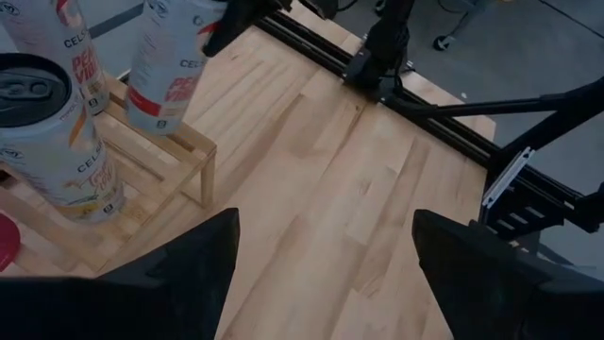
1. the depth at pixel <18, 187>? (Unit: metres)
approx. 0.290 m
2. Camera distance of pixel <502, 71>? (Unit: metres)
approx. 2.633 m
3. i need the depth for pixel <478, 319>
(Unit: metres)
approx. 0.074 m
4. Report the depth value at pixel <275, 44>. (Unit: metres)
approx. 0.749 m
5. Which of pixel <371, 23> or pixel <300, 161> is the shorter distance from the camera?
pixel <300, 161>
